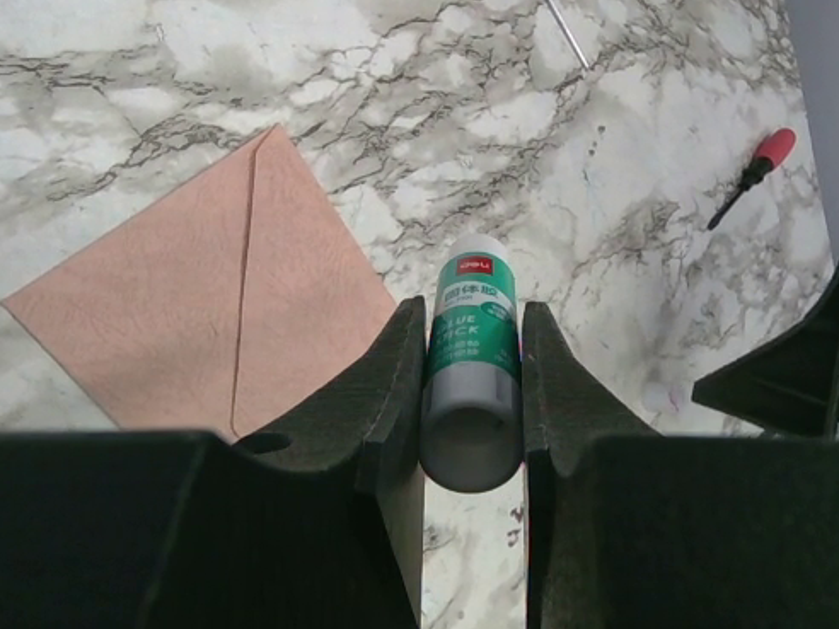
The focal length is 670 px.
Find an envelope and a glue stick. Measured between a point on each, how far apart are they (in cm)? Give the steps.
Envelope: pixel (234, 297), depth ≈ 24.5 cm
Glue stick: pixel (461, 408), depth ≈ 9.3 cm
Offset across the image ≈ 9.5 cm
Depth offset = 24.5 - 9.3 = 15.2 cm
Total distance = sqrt(offset across the image^2 + depth offset^2) = sqrt(9.5^2 + 15.2^2) = 17.9 cm
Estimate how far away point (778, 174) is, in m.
0.625
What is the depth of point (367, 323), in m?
0.285
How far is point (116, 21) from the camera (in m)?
0.225
